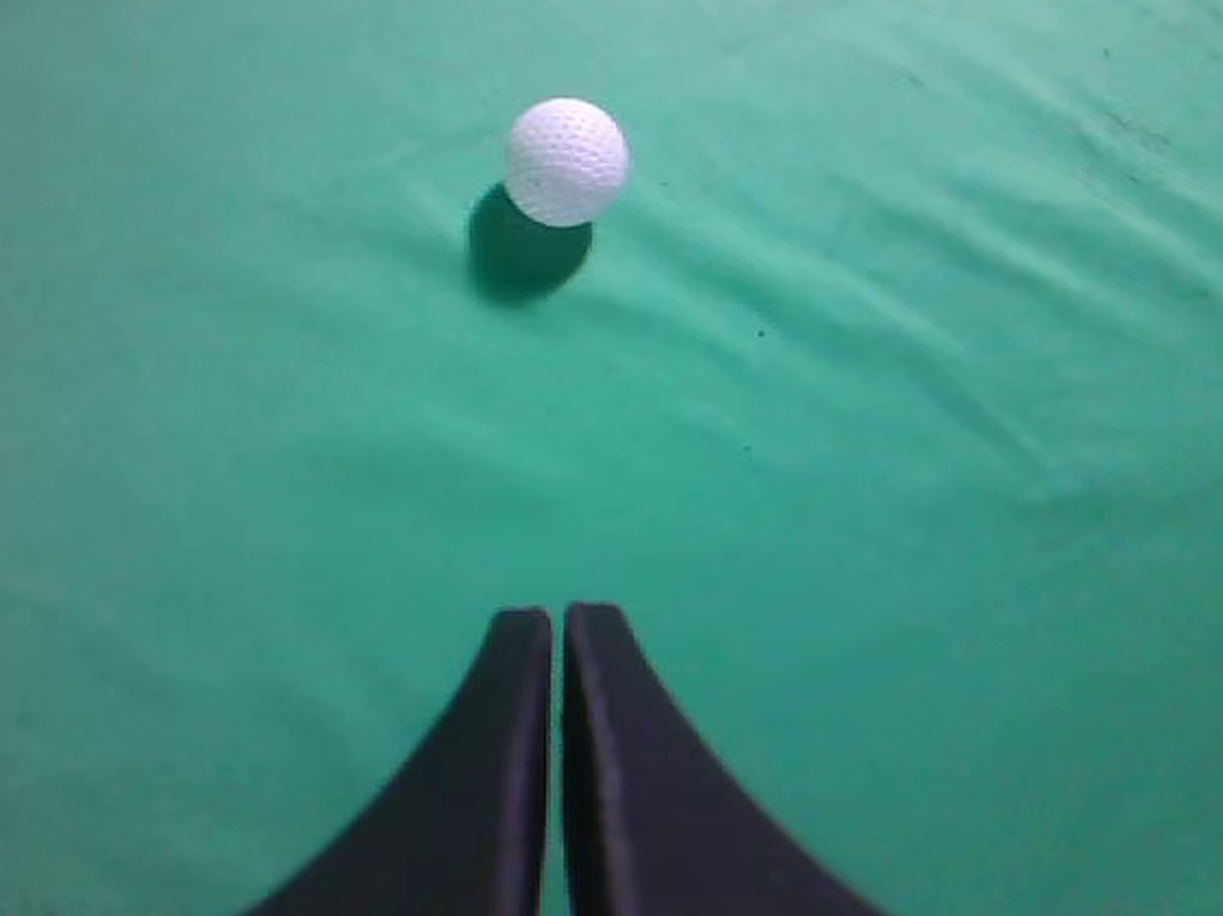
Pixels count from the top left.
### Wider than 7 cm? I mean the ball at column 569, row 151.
no

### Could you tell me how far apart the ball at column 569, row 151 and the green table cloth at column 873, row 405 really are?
Between the ball at column 569, row 151 and the green table cloth at column 873, row 405, the distance is 13.0 cm.

